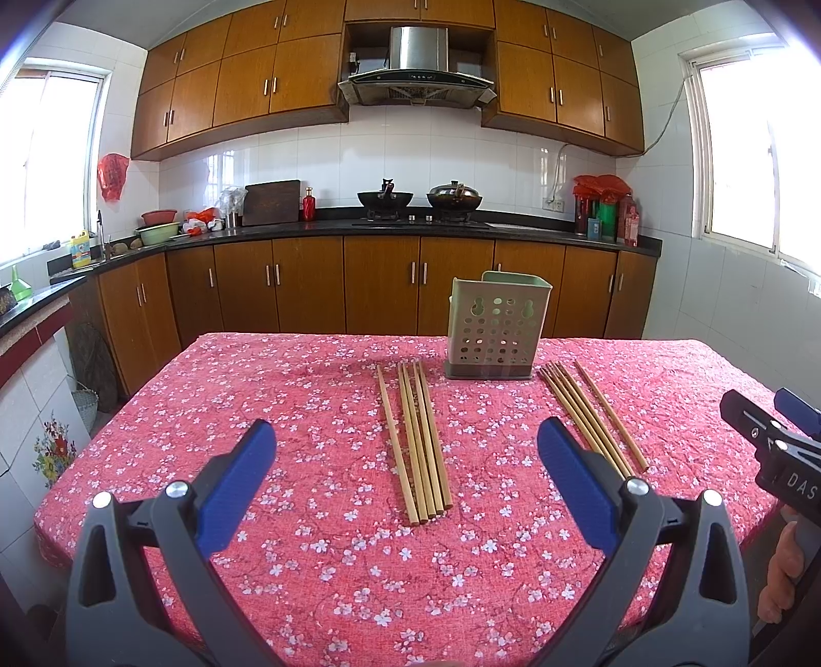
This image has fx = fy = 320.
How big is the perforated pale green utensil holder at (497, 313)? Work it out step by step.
True size ≈ 15.2 cm
Opposite edges: (493, 378), (503, 272)
Size in the image = sqrt((503 - 493)^2 + (378 - 272)^2) = 106 px
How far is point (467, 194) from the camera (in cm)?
158.2
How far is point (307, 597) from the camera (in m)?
0.149
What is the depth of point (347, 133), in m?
1.741
